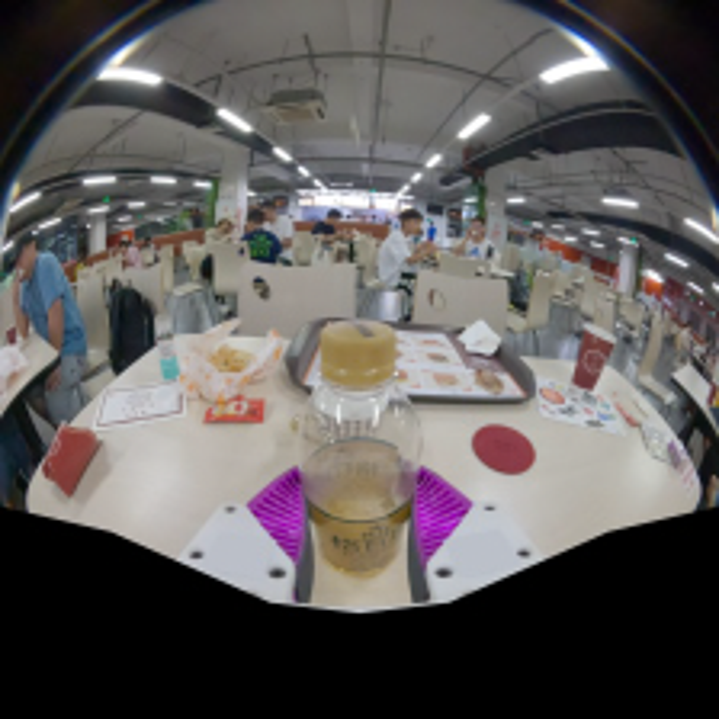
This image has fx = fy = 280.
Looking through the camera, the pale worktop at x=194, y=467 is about 0.244m away.
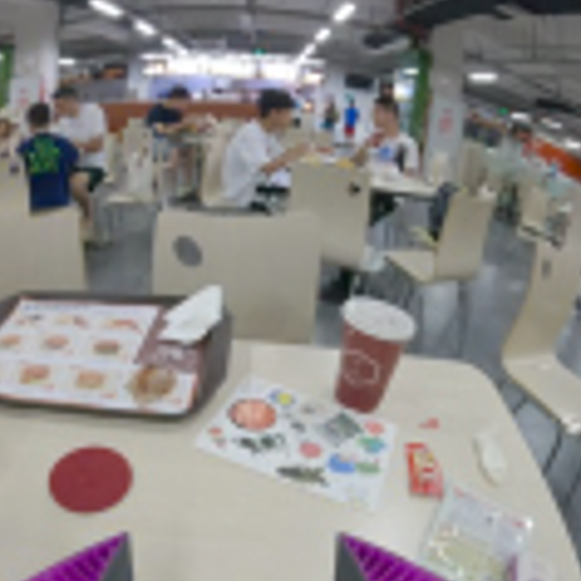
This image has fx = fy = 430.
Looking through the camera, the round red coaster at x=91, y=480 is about 0.368m away.
